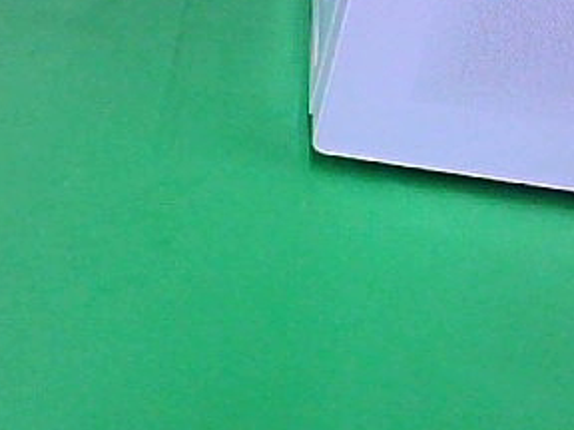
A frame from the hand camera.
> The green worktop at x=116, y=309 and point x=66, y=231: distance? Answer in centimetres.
Approximately 5.5 cm.
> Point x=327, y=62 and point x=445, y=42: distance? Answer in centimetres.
Approximately 6.1 cm.
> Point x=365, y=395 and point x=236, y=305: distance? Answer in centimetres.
Approximately 7.5 cm.
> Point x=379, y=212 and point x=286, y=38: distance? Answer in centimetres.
Approximately 15.4 cm.
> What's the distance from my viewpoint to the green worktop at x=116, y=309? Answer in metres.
It's roughly 0.454 m from the lens.
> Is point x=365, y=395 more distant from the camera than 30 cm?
yes
